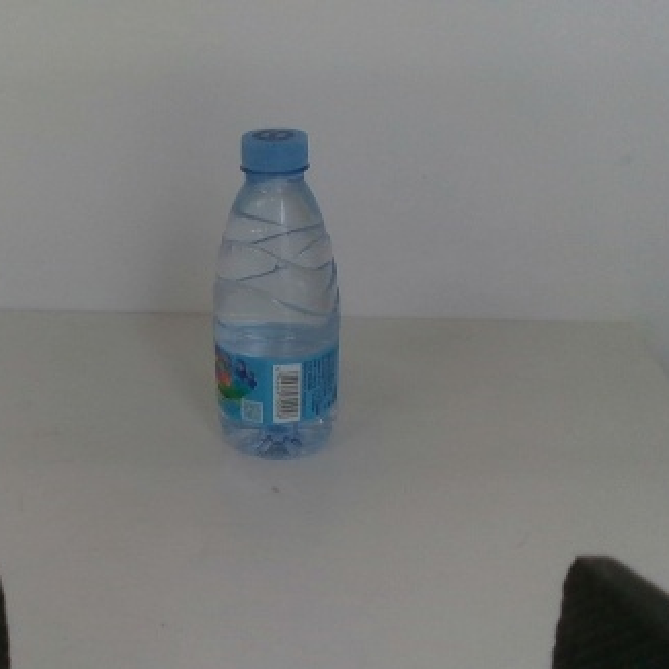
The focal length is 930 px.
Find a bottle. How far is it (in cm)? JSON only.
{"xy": [273, 286], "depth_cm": 45.3}
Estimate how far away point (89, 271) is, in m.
0.664
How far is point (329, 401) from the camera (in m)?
0.493
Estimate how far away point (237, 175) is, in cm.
62.2
